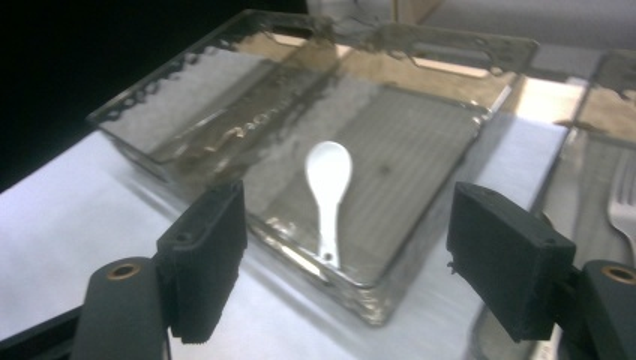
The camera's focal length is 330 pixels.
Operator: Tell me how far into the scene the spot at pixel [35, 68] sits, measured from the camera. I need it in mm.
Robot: 538 millimeters.
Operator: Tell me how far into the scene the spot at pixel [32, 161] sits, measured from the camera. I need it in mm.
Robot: 568 millimeters.
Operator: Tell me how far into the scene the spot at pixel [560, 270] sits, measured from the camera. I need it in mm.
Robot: 65 millimeters.
